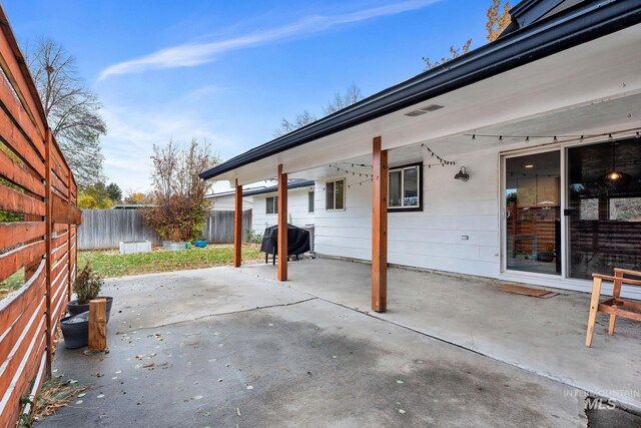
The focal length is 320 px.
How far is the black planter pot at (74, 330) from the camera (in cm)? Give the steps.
Endpoints: (75, 314), (74, 349)
Actual size ≈ 30.9 cm
Apparent size = √((75 - 74)² + (349 - 314)²) = 35 px
Distance = focal length × actual size / apparent size = 320 × 30.9 / 35 = 282.5 cm
